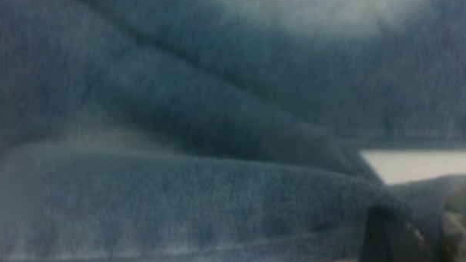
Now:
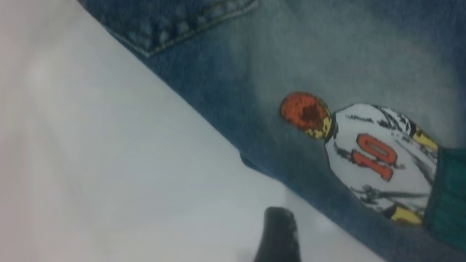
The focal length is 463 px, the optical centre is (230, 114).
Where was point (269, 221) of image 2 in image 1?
on the gripper
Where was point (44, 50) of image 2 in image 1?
out of view
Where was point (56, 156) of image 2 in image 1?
out of view
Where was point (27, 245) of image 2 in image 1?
out of view
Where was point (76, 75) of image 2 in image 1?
out of view
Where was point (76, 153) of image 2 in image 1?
out of view
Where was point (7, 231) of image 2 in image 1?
out of view
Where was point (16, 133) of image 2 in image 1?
out of view
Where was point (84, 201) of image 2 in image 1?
out of view
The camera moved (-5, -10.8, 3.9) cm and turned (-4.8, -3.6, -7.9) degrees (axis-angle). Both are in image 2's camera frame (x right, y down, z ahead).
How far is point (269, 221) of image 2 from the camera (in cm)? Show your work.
In image 1: it moves with the camera, so can't triangulate
Depth ≈ 11.5 cm
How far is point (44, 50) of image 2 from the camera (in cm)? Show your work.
In image 1: out of view, so can't triangulate
Depth ≈ 29.4 cm
